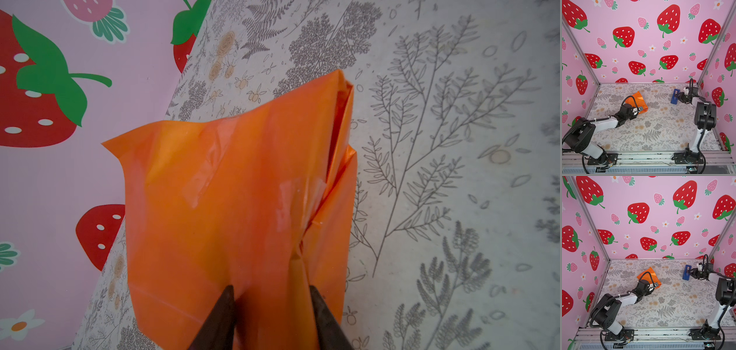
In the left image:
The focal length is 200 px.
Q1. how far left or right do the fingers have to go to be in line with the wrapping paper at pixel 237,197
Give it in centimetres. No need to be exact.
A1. 2 cm to the left, roughly.

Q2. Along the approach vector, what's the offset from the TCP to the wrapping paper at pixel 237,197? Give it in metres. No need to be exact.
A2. Something like 0.03 m.

